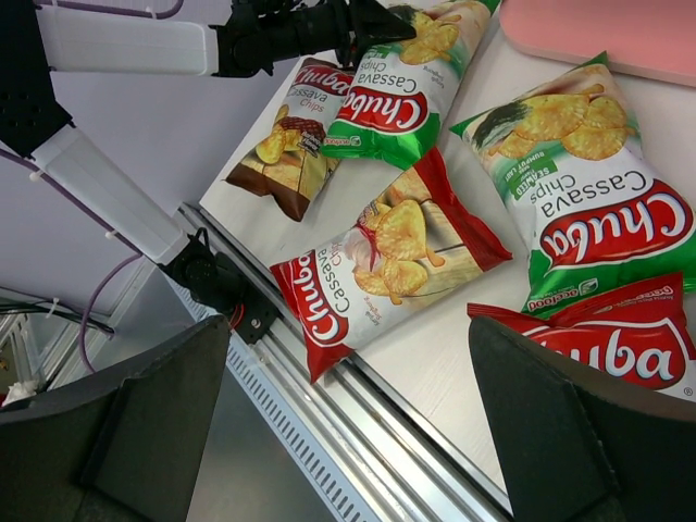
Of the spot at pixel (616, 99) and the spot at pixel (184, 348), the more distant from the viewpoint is the spot at pixel (616, 99).
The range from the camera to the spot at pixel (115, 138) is seventy-five centimetres.
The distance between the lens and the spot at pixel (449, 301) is forty-nine centimetres.
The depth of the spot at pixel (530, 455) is ten centimetres.
